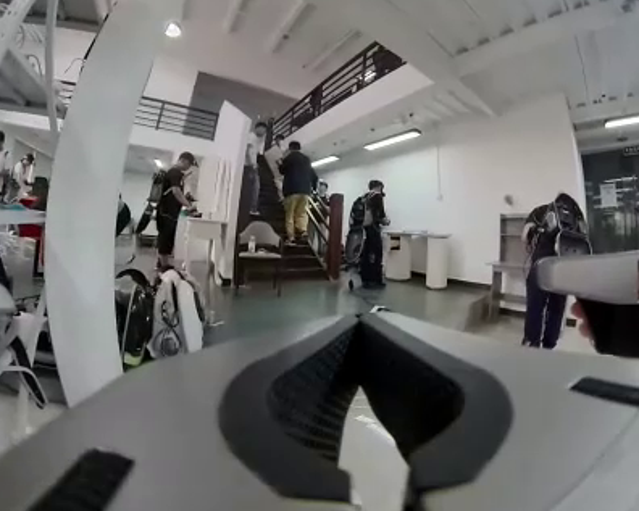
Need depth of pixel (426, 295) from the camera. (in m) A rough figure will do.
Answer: ~2.6 m.
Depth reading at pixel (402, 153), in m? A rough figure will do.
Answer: ~3.5 m.
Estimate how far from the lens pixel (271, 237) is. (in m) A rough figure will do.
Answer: ~2.6 m.
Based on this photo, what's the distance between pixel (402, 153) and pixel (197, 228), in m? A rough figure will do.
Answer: ~3.1 m.
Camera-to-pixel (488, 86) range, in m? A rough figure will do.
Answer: ~1.8 m.
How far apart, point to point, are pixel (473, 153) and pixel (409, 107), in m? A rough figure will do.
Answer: ~1.1 m.
